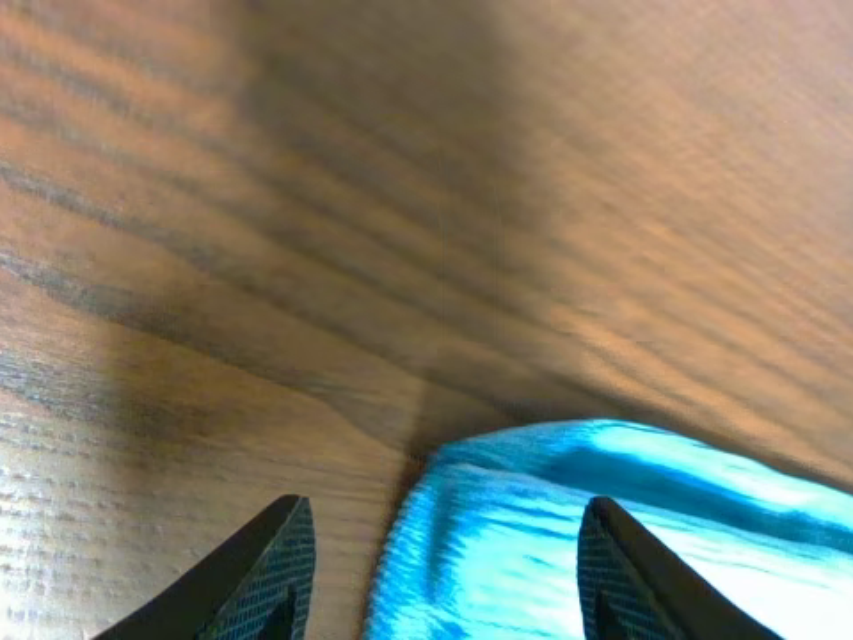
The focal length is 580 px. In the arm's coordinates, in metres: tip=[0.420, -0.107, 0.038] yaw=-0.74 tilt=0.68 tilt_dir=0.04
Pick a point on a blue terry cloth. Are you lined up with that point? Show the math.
Blue terry cloth: pixel (740, 507)
Spot straight below the gripper: (338, 464)
Offset right in the picture ~ 0.140 m
Offset up in the picture ~ -0.029 m
Picture right, in the arm's axes = (cos(yaw), sin(yaw)) = (cos(-0.74), sin(-0.74)) = (0.738, -0.674)
Picture up, in the arm's axes = (-sin(yaw), cos(yaw)) = (0.674, 0.738)
Move = offset right * picture right + offset up * picture up = 0.140 * (0.738, -0.674) + (-0.029) * (0.674, 0.738) = (0.084, -0.116) m
Goal = tip + move = (0.420, -0.107) + (0.084, -0.116) = (0.504, -0.223) m
Length of the move = sqrt(0.084**2 + (-0.116)**2) = 0.143 m
Lined up (within 0.02 m)? 0.143 >= 0.02, so no
